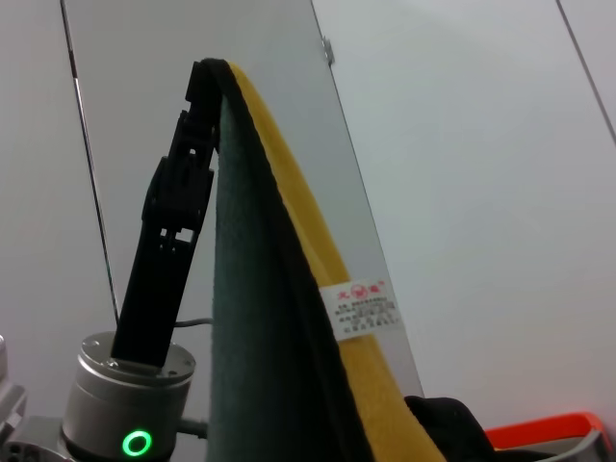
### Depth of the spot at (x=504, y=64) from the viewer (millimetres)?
Roughly 708 millimetres.

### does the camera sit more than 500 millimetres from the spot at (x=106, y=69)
yep

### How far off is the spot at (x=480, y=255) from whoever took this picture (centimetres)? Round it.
About 78 centimetres.

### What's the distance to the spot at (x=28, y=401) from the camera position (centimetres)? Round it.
It's about 68 centimetres away.

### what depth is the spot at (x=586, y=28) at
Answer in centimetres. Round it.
Somewhere near 61 centimetres.

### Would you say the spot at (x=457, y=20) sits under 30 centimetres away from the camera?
nope

